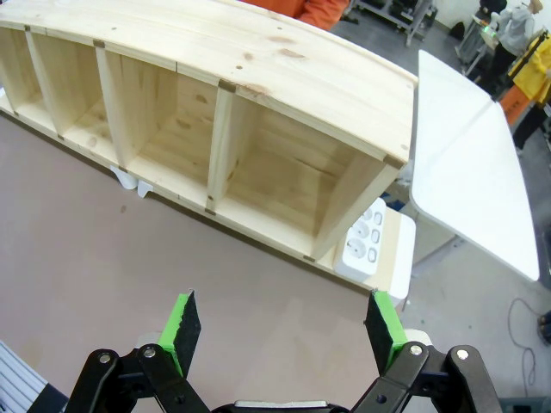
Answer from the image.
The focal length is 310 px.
In this image, the depth of the white side table located at (469,186) is roughly 90 centimeters.
Subtracting the depth of the surface at (331,118) from that of the surface at (438,319) gives 132 centimeters.
The z-distance from the camera to the surface at (82,100) is 54 centimeters.
